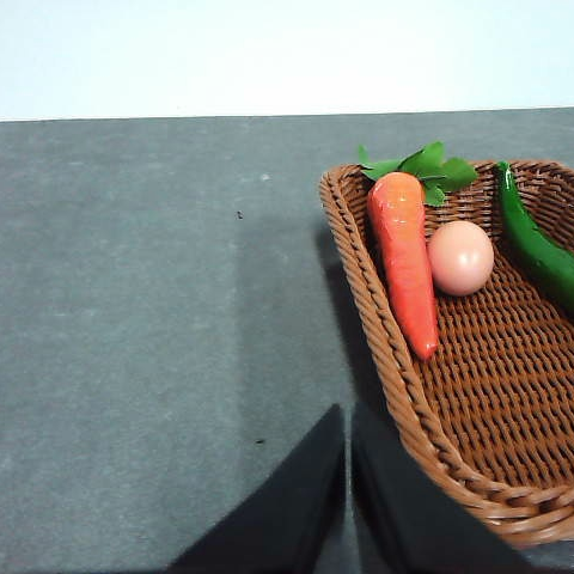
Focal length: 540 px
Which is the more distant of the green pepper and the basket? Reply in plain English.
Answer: Depth comparison of the green pepper and the basket: the farther is the green pepper.
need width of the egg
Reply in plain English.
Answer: The estimated width of the egg is 4.0 cm.
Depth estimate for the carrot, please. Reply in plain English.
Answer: Seen from the camera, the carrot lies at a depth of 33.1 cm.
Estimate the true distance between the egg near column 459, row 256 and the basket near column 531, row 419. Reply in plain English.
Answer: The distance from the egg to the basket is 10.9 cm.
